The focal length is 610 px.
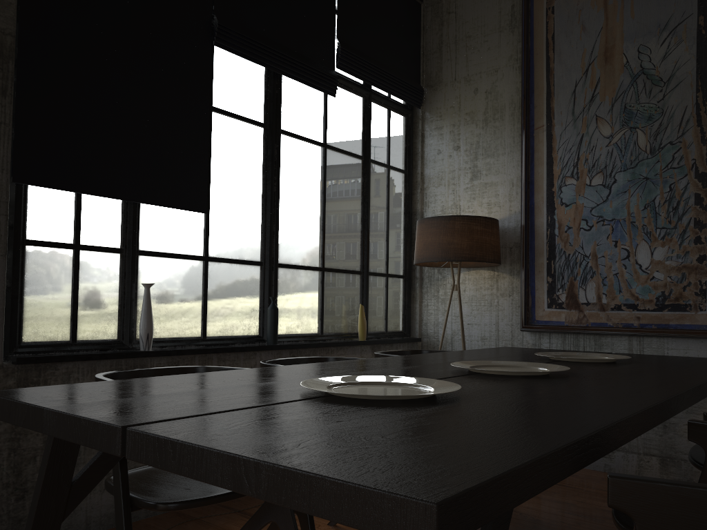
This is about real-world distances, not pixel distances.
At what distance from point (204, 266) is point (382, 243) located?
2.08m

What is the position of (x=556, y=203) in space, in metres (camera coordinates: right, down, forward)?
(1.72, -0.69, 5.19)

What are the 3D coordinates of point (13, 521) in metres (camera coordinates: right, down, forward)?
(-1.71, 1.19, 3.08)

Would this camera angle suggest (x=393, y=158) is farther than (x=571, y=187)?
Yes

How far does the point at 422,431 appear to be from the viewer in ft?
4.47

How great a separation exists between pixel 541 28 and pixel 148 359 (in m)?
4.27

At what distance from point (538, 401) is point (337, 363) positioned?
1.34 metres

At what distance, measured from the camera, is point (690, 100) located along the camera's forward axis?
15.0ft

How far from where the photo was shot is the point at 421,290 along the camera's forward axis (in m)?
6.06

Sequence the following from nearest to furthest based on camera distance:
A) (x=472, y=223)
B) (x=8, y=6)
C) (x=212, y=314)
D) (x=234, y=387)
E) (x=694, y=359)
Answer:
(x=234, y=387) < (x=8, y=6) < (x=694, y=359) < (x=212, y=314) < (x=472, y=223)

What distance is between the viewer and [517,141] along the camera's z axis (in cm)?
550

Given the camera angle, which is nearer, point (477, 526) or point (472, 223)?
point (477, 526)

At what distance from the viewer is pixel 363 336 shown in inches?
208

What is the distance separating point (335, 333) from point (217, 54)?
7.73ft

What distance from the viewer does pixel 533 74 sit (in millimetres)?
5365

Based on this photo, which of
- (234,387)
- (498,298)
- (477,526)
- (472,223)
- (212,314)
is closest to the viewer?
(477,526)

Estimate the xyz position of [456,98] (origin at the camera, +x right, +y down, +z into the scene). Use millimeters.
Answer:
(990, -1801, 5911)

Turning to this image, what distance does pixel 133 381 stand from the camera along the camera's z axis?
218cm

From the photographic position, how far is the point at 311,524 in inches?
109

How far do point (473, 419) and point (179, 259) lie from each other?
114 inches

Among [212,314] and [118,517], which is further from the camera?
[212,314]

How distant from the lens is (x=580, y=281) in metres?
5.03

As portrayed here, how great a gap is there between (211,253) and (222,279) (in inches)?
7.8
